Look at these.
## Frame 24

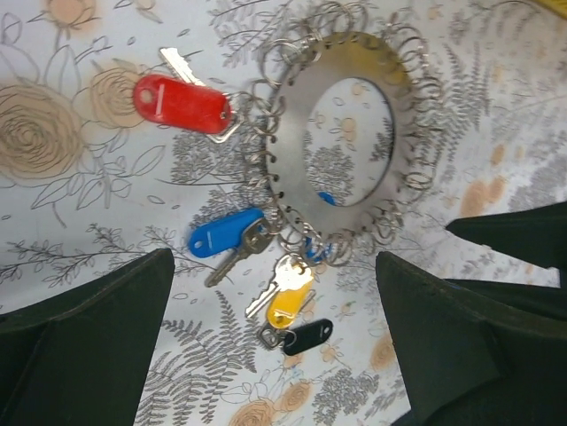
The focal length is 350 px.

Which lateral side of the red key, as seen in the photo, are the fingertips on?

Right.

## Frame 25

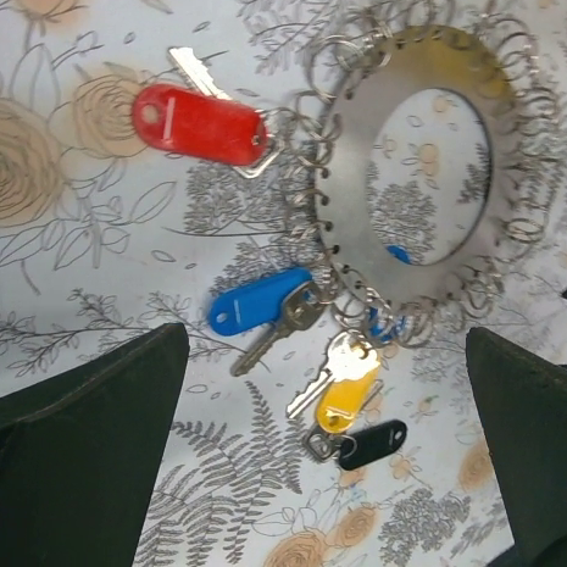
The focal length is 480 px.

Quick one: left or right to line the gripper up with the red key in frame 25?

Left.

